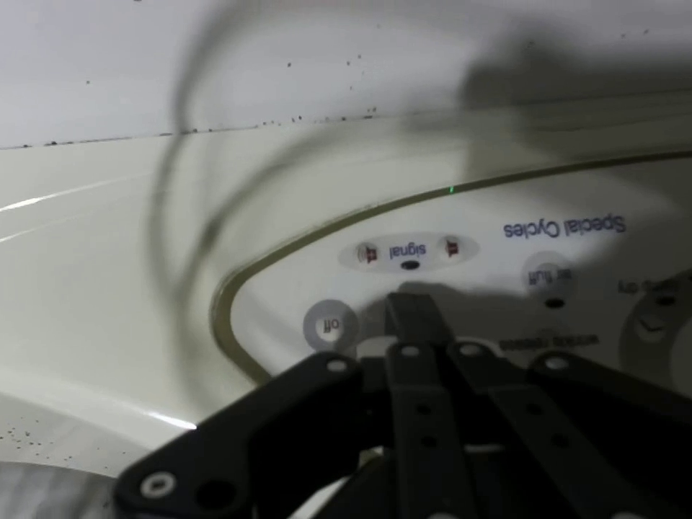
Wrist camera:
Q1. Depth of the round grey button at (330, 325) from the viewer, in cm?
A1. 17.8 cm

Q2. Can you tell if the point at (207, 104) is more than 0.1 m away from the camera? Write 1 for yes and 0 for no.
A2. 1

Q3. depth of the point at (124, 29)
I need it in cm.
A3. 17.0 cm

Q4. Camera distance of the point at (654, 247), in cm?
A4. 18.6 cm

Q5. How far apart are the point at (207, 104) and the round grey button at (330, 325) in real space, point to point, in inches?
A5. 3.6 in

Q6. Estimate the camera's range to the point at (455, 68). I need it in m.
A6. 0.189 m

